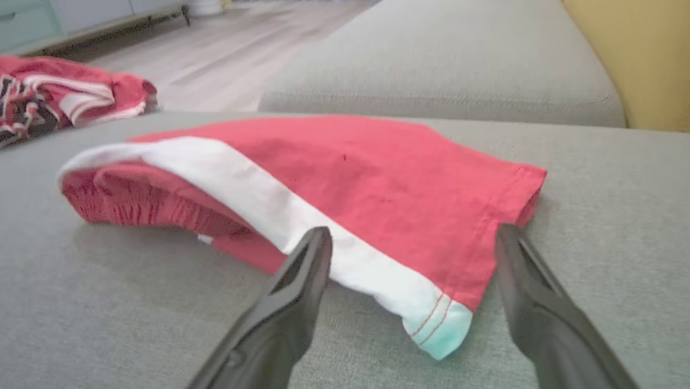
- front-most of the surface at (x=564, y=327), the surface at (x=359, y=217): The surface at (x=564, y=327).
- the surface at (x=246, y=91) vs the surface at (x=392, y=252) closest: The surface at (x=392, y=252).
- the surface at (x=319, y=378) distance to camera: 16.8 centimeters.
